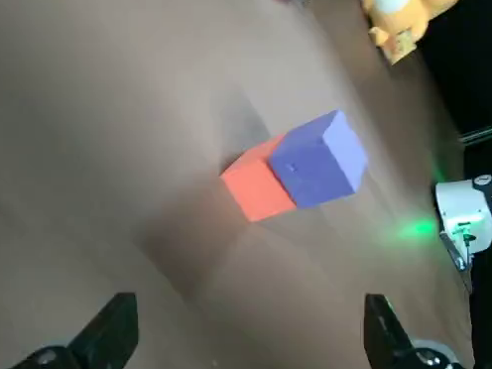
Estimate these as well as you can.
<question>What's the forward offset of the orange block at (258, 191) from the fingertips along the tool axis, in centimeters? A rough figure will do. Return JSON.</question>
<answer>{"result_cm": 22}</answer>
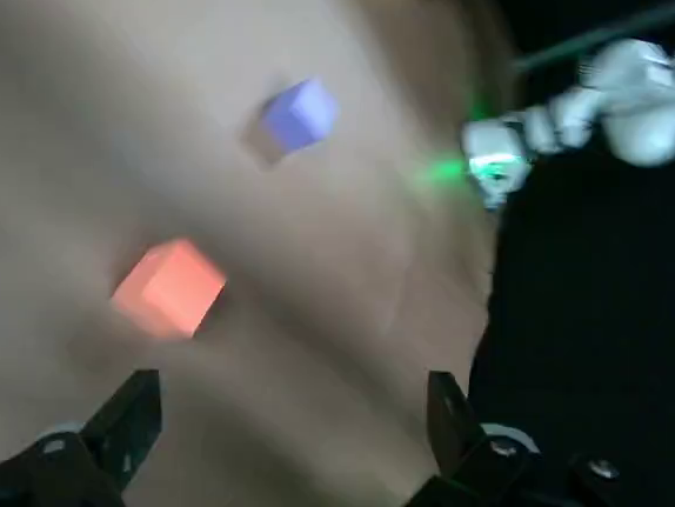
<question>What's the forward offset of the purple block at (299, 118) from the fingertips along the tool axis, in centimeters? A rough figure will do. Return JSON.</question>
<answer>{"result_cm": 34}</answer>
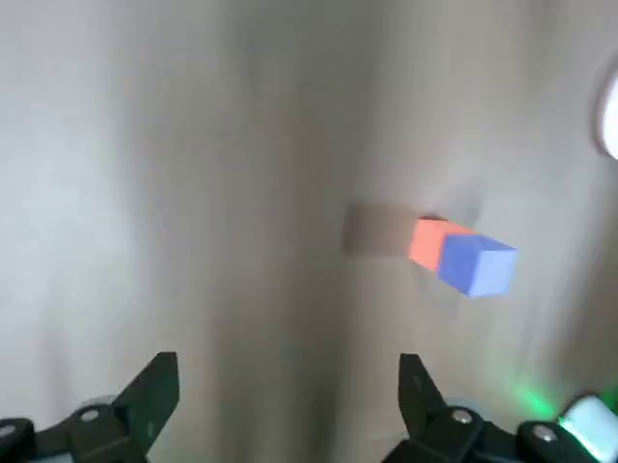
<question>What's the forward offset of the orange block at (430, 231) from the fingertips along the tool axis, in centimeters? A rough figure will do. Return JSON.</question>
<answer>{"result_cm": 36}</answer>
